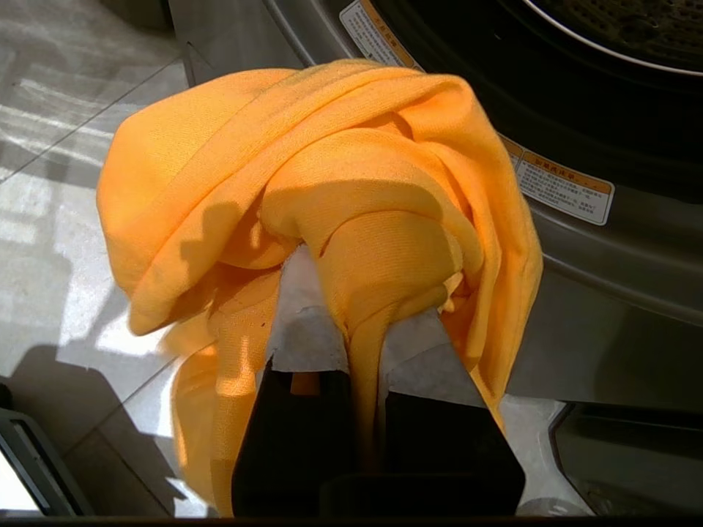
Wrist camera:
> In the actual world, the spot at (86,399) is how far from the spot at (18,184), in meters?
~0.324 meters.
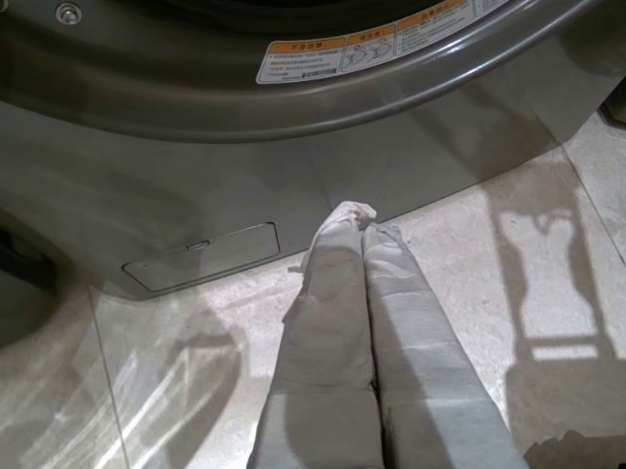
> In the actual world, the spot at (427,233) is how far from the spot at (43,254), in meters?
~0.485 meters.
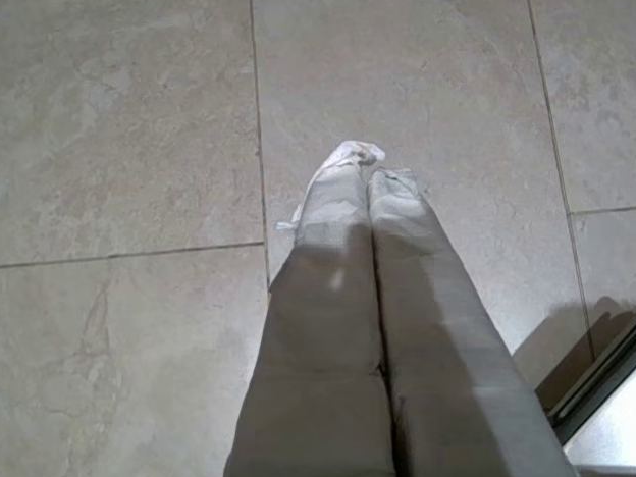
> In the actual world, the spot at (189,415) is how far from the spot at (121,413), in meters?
~0.075 meters.
